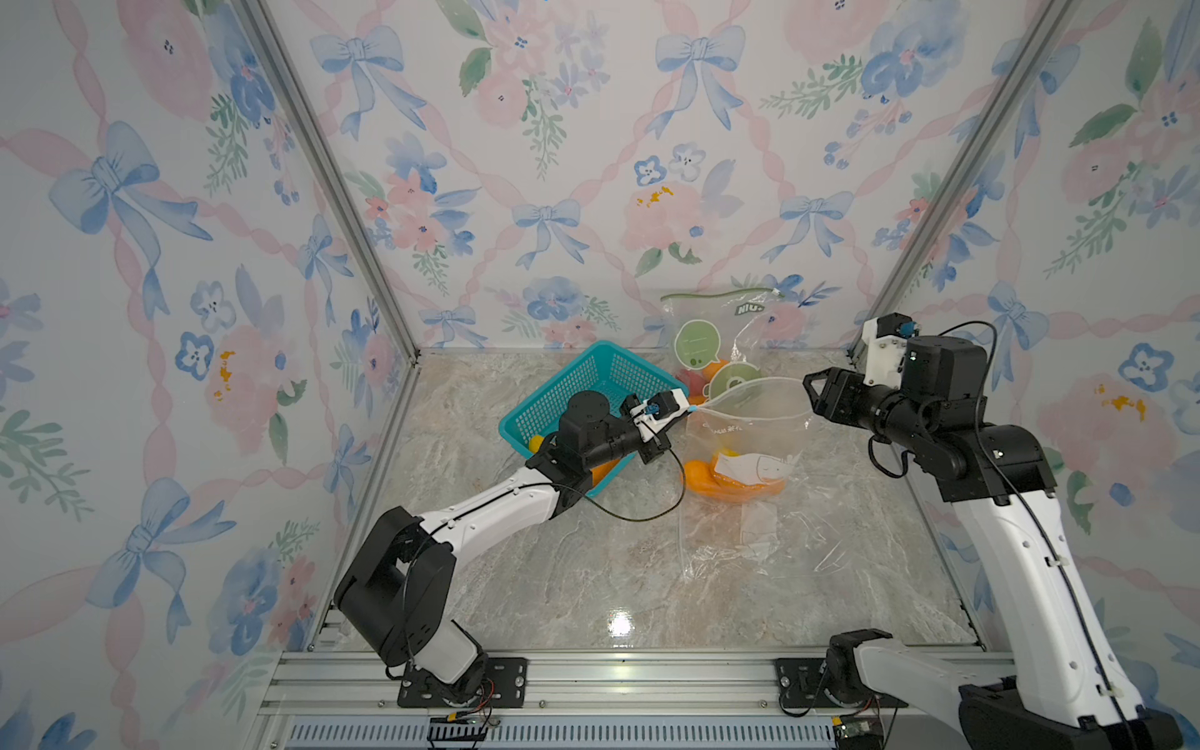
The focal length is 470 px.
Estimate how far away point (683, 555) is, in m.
0.877
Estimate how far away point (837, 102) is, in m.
0.818
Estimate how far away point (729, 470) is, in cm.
84.2
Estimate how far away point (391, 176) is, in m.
0.912
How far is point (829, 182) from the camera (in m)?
0.928
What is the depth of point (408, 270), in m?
1.076
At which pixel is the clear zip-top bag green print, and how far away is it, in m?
(705, 329), 0.975 m
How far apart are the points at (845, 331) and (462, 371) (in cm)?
100.5
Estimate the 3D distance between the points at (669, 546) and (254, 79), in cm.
104.2
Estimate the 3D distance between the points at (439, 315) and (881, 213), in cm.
103.7
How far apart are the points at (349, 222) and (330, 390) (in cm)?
34.5
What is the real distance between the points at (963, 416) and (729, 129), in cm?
65.4
